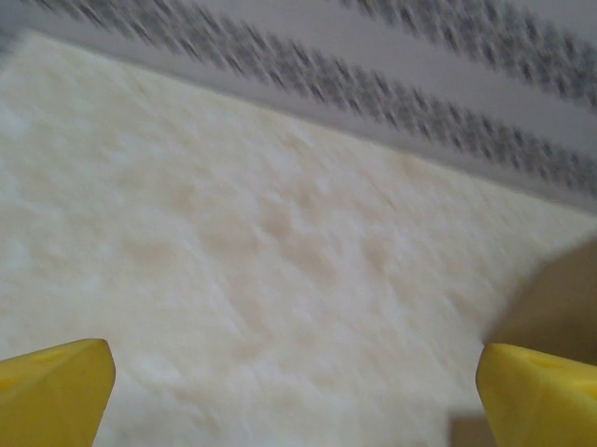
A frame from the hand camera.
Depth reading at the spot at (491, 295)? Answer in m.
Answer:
0.503
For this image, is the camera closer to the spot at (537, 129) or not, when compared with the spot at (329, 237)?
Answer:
No
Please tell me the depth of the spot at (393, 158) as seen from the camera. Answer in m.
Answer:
0.580
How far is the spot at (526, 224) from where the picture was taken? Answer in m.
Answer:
0.615
